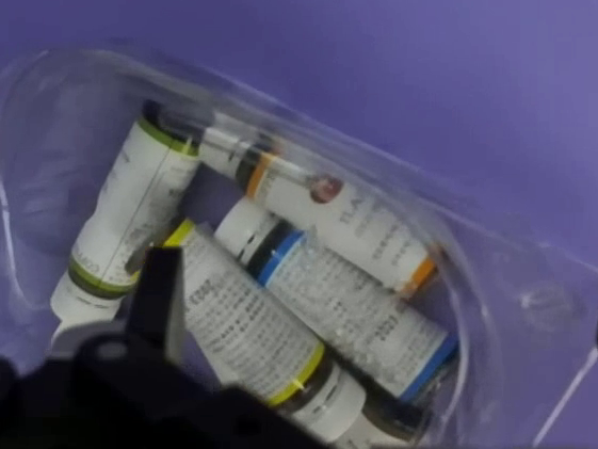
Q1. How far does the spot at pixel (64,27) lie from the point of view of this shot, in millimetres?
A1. 258 millimetres

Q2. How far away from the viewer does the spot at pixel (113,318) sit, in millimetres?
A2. 264 millimetres

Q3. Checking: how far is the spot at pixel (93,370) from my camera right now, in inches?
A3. 4.3 inches

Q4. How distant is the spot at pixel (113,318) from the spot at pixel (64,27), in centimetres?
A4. 10.0 centimetres

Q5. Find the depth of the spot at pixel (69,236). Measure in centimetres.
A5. 25.6 centimetres

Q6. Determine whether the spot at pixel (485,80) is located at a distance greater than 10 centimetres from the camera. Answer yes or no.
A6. yes

